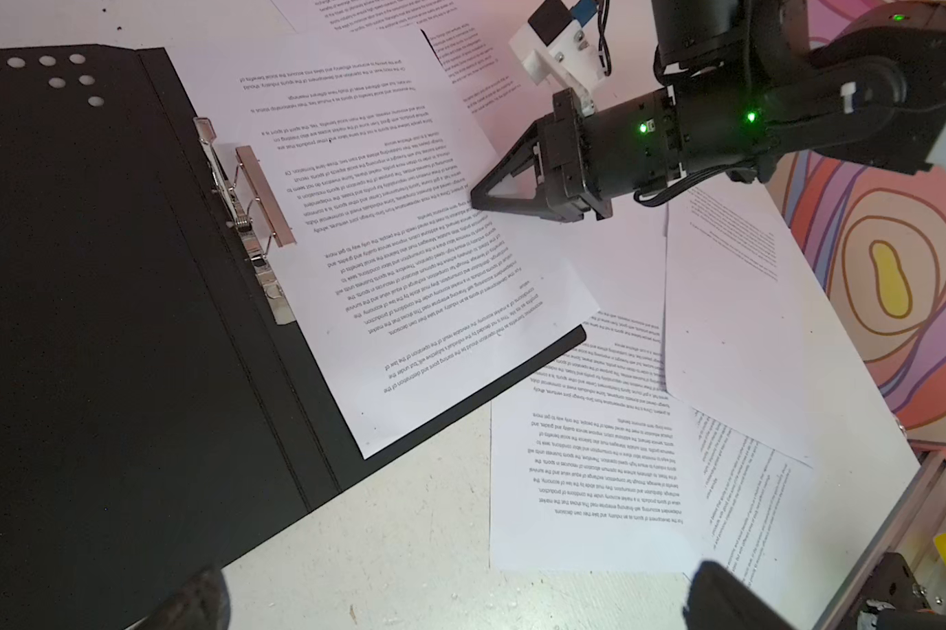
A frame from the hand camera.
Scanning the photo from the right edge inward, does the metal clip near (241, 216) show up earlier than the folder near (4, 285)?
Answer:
yes
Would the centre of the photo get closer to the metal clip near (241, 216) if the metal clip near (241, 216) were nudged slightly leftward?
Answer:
no
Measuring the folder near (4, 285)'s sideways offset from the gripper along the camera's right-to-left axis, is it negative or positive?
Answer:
positive
